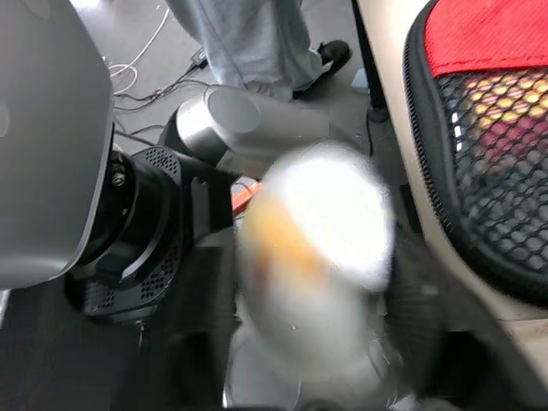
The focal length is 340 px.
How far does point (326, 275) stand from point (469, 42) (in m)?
0.129

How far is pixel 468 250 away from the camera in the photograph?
11.8 centimetres

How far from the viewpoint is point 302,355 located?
83 millimetres

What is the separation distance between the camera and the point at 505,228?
0.112 meters

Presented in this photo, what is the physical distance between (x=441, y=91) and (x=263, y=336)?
0.406 ft

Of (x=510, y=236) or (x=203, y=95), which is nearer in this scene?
(x=510, y=236)

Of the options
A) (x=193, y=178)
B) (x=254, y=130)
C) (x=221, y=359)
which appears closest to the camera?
(x=221, y=359)

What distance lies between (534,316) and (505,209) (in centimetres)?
3.7

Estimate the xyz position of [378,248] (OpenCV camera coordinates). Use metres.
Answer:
(0.023, 0.009, 0.073)

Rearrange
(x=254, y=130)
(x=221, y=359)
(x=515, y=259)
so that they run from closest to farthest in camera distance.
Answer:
(x=221, y=359)
(x=515, y=259)
(x=254, y=130)

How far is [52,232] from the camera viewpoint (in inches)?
4.91

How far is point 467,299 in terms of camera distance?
0.215 feet

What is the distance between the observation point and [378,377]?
82mm

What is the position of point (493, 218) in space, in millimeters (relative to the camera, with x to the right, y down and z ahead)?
(77, 5, 114)

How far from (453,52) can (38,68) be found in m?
0.161

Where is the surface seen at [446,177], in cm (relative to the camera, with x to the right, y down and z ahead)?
(6.7, -1.0, 12.7)

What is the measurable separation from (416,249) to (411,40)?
0.428 ft

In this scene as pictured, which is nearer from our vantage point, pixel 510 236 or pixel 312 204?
pixel 312 204

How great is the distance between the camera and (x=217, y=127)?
0.300 meters

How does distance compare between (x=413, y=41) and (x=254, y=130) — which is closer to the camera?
(x=413, y=41)

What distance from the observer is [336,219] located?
74mm

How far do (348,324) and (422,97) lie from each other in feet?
0.364

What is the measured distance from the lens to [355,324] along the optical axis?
7.7 cm
